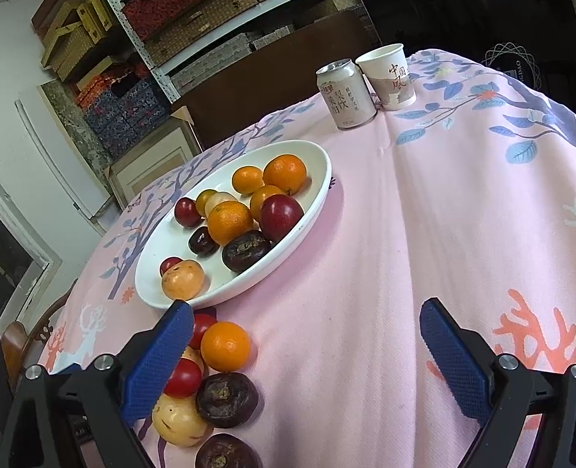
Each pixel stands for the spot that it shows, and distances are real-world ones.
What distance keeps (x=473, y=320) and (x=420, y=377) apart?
0.137ft

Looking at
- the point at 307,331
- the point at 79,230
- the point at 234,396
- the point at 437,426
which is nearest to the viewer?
the point at 437,426

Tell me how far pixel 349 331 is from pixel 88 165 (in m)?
1.703

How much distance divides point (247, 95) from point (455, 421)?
1222 millimetres

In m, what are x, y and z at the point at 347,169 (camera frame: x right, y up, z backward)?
(0.066, 0.071, -0.310)

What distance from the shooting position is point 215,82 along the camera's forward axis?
107.9 cm

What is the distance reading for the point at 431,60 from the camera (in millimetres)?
419

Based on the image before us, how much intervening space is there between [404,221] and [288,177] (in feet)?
0.420

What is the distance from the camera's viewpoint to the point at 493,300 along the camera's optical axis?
127 millimetres

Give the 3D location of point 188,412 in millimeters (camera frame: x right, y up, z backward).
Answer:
(-68, -118, -157)

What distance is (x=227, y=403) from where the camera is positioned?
15.4 centimetres

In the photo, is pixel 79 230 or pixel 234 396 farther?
pixel 79 230

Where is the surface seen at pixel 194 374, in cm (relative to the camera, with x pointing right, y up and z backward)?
(-6.2, -9.2, -16.6)

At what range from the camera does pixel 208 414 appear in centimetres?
15.2

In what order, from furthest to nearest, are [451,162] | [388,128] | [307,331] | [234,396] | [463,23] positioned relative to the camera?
[463,23], [388,128], [451,162], [307,331], [234,396]

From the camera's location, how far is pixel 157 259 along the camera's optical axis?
0.345m

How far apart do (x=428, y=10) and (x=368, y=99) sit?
2.532 feet

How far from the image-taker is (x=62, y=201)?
1159 millimetres

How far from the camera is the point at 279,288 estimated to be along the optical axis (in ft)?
0.767

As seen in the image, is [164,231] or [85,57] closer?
[164,231]

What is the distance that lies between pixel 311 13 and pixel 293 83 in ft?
1.111

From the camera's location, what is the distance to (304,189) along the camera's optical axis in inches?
12.10

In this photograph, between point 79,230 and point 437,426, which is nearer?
point 437,426
